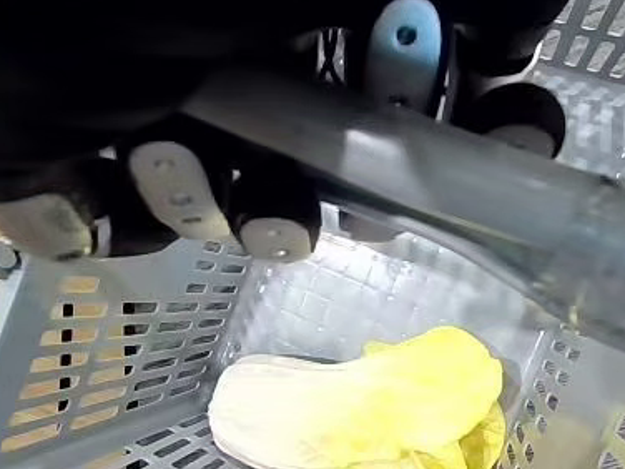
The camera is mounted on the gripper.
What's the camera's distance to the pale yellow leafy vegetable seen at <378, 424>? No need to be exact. Close to 30 centimetres.
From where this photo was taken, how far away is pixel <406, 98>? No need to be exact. Approximately 8 centimetres.
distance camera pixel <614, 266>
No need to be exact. Estimated at 6 centimetres.
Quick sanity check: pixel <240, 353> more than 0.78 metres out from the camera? No
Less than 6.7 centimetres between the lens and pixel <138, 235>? No
